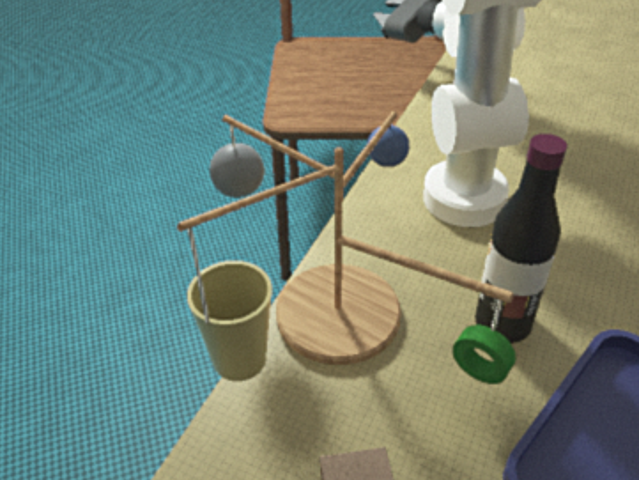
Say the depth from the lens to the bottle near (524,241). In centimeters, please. Roughly 59.9 cm.
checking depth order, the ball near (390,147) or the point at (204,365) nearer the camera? The ball near (390,147), it seems.
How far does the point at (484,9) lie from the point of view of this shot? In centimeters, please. Somewhere near 66.8 cm.
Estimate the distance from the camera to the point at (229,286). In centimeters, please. About 55.8 cm.
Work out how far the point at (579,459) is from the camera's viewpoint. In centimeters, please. Around 59.8 cm.
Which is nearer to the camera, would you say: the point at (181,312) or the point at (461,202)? The point at (461,202) is closer.
